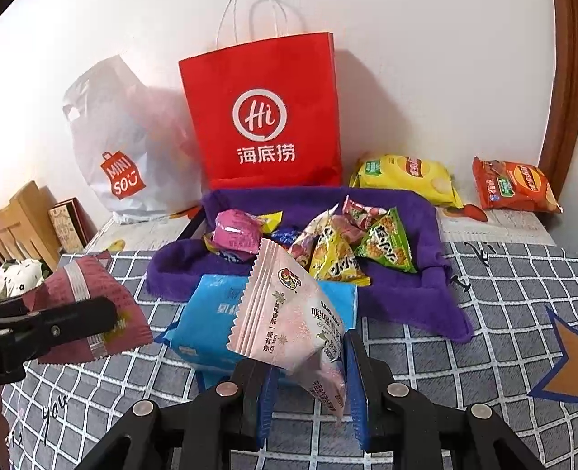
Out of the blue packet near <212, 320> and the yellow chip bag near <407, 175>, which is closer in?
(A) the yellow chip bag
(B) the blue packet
(B)
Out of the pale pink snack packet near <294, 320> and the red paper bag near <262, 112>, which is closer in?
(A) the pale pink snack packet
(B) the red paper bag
(A)
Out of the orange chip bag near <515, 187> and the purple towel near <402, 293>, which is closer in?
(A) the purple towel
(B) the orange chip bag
(A)
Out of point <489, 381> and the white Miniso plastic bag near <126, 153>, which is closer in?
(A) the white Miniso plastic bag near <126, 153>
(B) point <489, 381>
(B)
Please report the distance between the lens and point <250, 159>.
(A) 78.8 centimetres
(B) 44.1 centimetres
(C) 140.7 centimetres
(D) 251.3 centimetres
(B)
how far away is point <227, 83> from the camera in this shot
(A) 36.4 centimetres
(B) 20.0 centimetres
(A)
